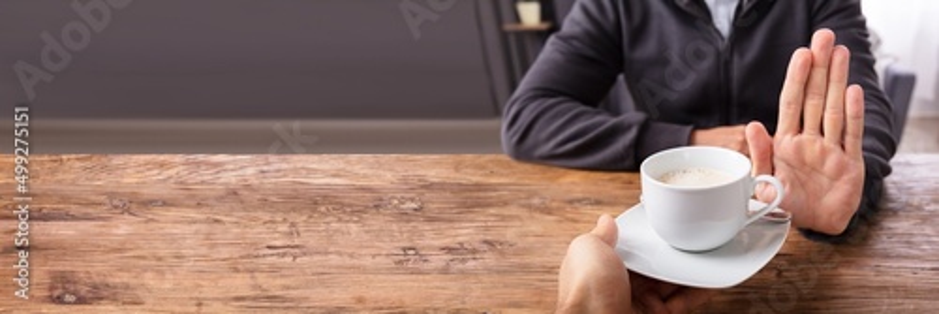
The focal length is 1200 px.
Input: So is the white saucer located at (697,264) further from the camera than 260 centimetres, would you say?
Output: Nope.
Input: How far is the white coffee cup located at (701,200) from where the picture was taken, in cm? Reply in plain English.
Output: From the viewpoint of this photo, the white coffee cup located at (701,200) is 102.0 centimetres away.
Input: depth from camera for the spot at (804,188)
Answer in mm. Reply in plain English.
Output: The distance from the camera to the spot at (804,188) is 1156 millimetres.
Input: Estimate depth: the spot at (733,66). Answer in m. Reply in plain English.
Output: The estimated depth of the spot at (733,66) from the camera is 1.566 metres.
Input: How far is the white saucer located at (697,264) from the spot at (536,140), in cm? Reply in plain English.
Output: The distance from the white saucer located at (697,264) to the spot at (536,140) is 39.2 centimetres.
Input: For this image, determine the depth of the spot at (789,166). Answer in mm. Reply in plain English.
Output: From the viewpoint of this photo, the spot at (789,166) is 1176 millimetres away.
